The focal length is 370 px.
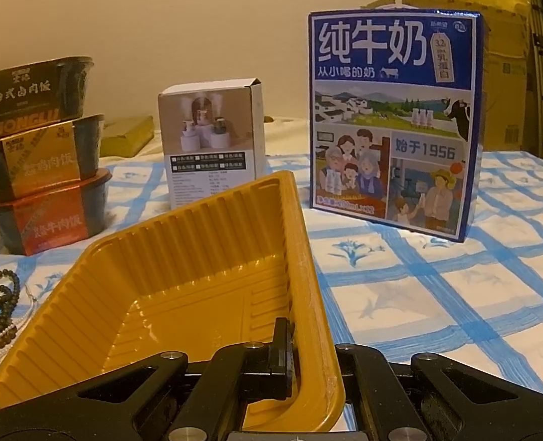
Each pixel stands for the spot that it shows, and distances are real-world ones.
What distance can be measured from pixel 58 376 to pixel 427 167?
1.411 ft

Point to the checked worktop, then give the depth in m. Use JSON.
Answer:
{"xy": [524, 293], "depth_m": 0.308}

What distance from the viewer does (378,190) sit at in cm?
47.2

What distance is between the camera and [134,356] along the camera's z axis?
25.9 cm

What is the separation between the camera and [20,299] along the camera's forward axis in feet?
1.152

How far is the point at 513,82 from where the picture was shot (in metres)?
0.800

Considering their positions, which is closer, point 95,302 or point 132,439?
point 132,439

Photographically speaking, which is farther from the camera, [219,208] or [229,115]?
[229,115]

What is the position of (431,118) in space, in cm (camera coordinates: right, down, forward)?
(18.5, -12.2, 39.9)

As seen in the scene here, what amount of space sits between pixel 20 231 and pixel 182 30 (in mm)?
992

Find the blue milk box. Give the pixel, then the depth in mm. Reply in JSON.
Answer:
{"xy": [393, 118], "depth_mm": 429}

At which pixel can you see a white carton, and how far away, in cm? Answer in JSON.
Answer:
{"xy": [210, 143], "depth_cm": 50.7}

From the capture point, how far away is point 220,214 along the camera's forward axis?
1.099 feet

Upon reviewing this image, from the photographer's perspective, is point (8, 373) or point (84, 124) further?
point (84, 124)

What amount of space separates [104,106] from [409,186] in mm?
1168

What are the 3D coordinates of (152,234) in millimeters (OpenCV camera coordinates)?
(-112, 13, 340)

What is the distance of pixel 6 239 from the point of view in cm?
44.3

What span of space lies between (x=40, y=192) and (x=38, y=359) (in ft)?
1.063

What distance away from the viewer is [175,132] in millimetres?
506

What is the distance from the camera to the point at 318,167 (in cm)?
52.0
